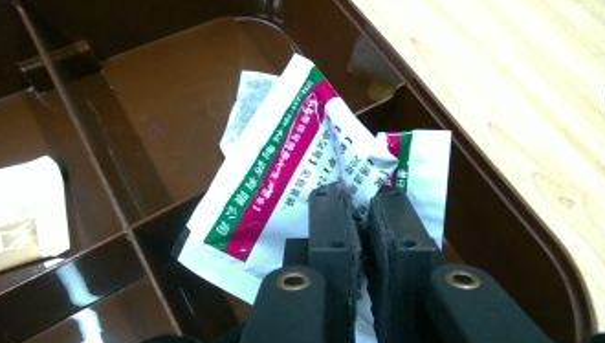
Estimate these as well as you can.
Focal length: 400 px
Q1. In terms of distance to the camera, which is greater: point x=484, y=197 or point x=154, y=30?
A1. point x=154, y=30

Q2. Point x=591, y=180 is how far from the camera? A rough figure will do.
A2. ~22 cm

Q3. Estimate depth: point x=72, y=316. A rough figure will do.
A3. ~17 cm

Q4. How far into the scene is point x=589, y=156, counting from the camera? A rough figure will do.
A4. ~23 cm

